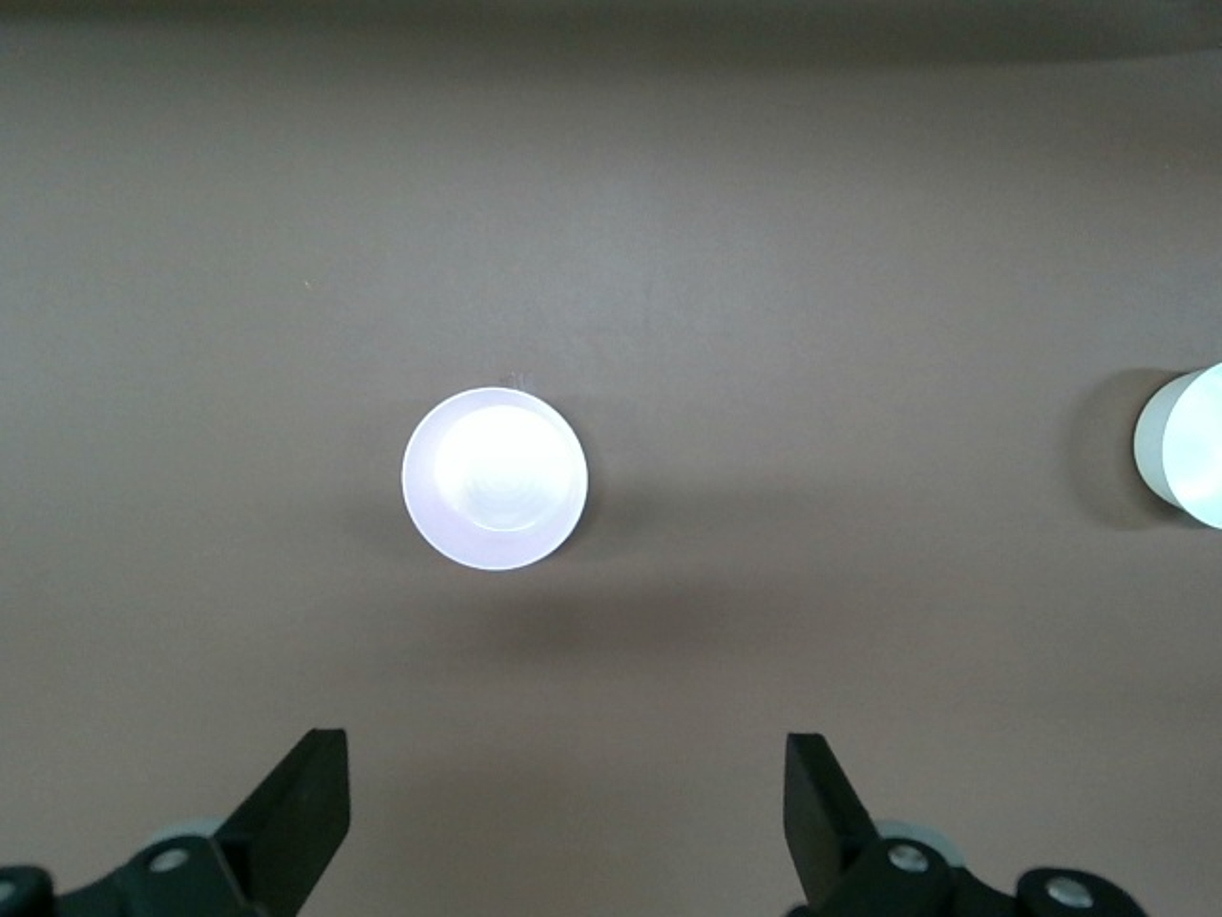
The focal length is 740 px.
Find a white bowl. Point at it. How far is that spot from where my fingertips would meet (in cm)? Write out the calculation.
Where the fingertips would meet: pixel (570, 746), depth ≈ 16.4 cm
White bowl: pixel (493, 463), depth ≈ 52.0 cm
Forward = object depth - fingertip depth = 52.0 - 16.4 = 35.6 cm
Right of the fingertips ≈ -7.6 cm
Down from the fingertips ≈ -6.5 cm
Total distance = √(forward² + right² + down²) = √(35.6² + (-7.6)² + (-6.5)²) = 37.0 cm
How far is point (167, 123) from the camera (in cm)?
49.1
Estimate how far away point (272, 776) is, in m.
0.13
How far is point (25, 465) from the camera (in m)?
0.51
